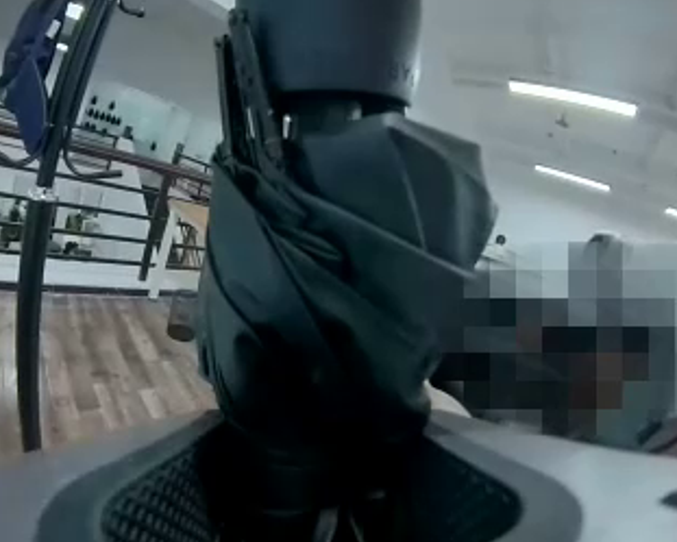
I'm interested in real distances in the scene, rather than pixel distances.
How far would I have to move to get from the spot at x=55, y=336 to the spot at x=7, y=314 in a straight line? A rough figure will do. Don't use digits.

One foot.

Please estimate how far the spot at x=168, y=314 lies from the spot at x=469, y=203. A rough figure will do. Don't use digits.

Eight feet.

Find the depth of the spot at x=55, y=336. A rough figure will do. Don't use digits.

Five feet.

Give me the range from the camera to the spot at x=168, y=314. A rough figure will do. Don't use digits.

Seven feet.

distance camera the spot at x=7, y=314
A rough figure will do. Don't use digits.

Four feet.

